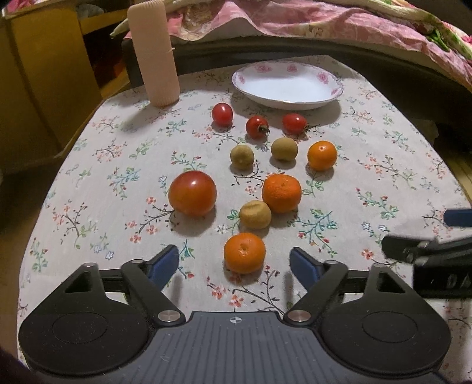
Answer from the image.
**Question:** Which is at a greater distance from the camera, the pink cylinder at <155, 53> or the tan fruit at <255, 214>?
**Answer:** the pink cylinder

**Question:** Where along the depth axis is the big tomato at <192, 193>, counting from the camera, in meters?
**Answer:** 0.178m

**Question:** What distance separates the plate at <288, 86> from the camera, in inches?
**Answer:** 13.5in

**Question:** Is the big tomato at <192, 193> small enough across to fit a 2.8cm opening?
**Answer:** no

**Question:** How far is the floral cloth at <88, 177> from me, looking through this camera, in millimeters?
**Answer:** 244mm

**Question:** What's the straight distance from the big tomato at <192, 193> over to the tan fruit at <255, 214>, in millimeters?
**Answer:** 54mm

